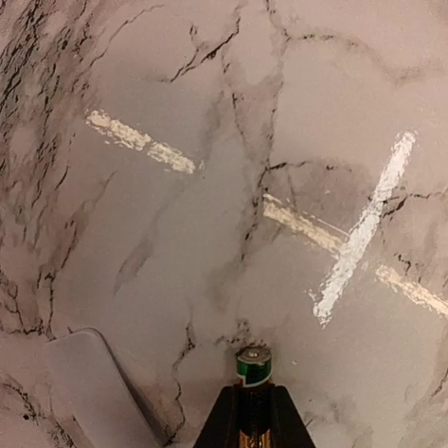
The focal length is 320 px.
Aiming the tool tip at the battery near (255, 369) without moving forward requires 0.000 metres to the right and 0.013 metres up.
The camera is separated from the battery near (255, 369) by 0.089 metres.
